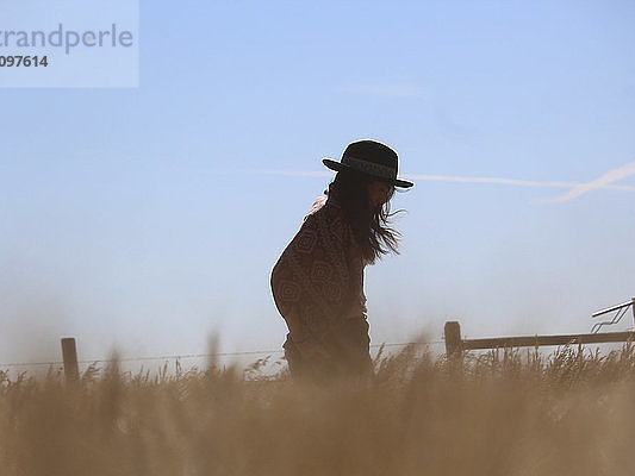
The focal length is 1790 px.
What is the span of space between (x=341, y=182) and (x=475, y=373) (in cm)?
400

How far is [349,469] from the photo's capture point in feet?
3.87

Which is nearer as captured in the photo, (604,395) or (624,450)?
(624,450)

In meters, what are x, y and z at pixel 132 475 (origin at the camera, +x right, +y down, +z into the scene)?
(-0.13, 0.16, 1.22)

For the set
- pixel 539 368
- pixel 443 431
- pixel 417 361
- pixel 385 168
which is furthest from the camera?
pixel 385 168

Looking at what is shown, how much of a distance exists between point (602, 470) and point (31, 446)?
16.3 inches

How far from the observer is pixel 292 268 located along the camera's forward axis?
5.42m

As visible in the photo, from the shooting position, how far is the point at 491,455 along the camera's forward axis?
3.84 feet

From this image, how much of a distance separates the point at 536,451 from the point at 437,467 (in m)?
0.17

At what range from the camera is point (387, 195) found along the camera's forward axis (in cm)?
548

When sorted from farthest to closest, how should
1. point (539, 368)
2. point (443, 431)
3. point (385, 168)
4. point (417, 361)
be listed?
point (385, 168)
point (539, 368)
point (417, 361)
point (443, 431)

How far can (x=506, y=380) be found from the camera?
1343 mm

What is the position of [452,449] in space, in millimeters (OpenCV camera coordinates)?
(87, 136, 1153)

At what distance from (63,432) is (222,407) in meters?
0.12

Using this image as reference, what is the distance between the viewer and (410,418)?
123cm

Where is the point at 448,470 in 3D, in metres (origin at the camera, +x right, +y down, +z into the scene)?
(0.08, 0.15, 1.15)

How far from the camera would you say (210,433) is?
121 centimetres

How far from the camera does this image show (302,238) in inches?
215

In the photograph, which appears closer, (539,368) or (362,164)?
(539,368)

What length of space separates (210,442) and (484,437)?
0.60ft

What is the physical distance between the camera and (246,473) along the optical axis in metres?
1.15

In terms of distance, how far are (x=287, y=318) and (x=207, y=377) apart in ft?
12.7

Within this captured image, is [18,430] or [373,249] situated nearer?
[18,430]
